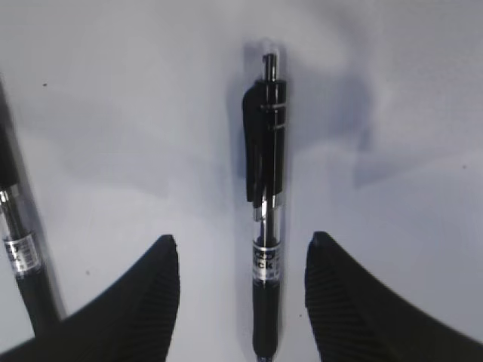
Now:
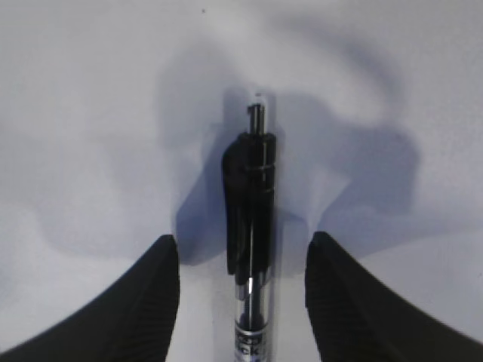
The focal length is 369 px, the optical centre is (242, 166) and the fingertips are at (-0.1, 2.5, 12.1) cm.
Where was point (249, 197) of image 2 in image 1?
[264, 132]
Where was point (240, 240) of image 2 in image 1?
[257, 172]
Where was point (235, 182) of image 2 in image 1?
[252, 120]
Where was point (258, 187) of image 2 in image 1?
[271, 123]
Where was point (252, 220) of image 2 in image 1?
[266, 152]
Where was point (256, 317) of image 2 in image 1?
[270, 236]
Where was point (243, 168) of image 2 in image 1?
[259, 108]
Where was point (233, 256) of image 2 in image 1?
[251, 186]
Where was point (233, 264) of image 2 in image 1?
[251, 193]
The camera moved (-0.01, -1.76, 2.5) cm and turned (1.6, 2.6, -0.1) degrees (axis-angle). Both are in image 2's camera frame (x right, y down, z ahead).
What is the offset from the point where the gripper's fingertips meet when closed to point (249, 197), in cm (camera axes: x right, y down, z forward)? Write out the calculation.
Match in image 1: (264, 132)
Lens distortion: small
Without the rotation = (264, 132) rotated by (-1.6, -2.6, 0.1) degrees = (247, 142)
Parallax in y = 142 - 197 = -55 px
Pixels from centre = 142 - 166 = -24 px
Depth = (focal length * move down - pixels from centre * move ahead) / parallax = (369 * (-1.76) - (-24) * 2.5) / (-55) = (-649.44 - (-60)) / (-55) = -589.44 / (-55) = 10.7 cm
Right of the camera = (x - centre x) * depth / focal length = (249 - 242) * 10.7 / 369 = 0.2 cm
Down from the camera = (y - centre y) * depth / focal length = (197 - 166) * 10.7 / 369 = 0.9 cm
From the fingertips = (right, down, depth) - fingertips = (0.2, 0.9, 10.7) - (-0.1, 2.5, 12.1) = (0.3, -1.6, -1.4) cm
Between the fingers? no
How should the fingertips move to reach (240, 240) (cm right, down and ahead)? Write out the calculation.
Match in image 1: (257, 172)
Lens distortion: small
Without the rotation = (257, 172) rotated by (-1.6, -2.6, 0.1) degrees = (240, 182)
Parallax in y = 182 - 240 = -58 px
Pixels from centre = 182 - 166 = 16 px
Depth = (focal length * move down - pixels from centre * move ahead) / parallax = (369 * (-1.76) - 16 * 2.5) / (-58) = (-649.44 - 40) / (-58) = -689.44 / (-58) = 11.9 cm
Right of the camera = (x - centre x) * depth / focal length = (240 - 242) * 11.9 / 369 = -0.1 cm
Down from the camera = (y - centre y) * depth / focal length = (240 - 166) * 11.9 / 369 = 2.4 cm
From the fingertips = (right, down, depth) - fingertips = (-0.1, 2.4, 11.9) - (-0.1, 2.5, 12.1) = (0.0, -0.1, -0.2) cm
Between the fingers? yes
